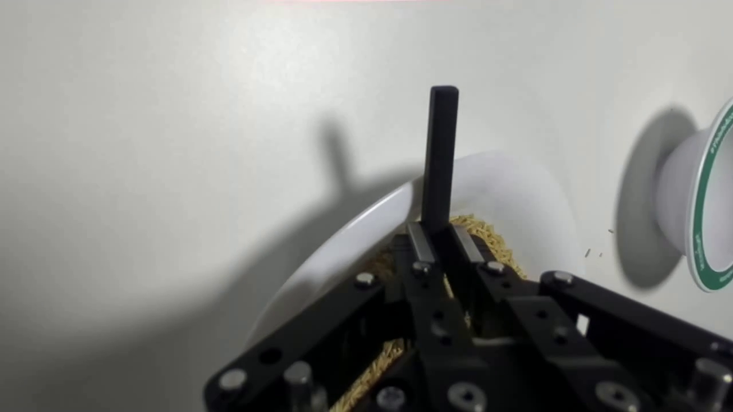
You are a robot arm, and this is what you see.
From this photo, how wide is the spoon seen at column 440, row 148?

1.1 centimeters

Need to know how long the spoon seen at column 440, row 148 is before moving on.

5.5 centimeters

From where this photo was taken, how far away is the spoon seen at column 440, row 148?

15.5 centimeters

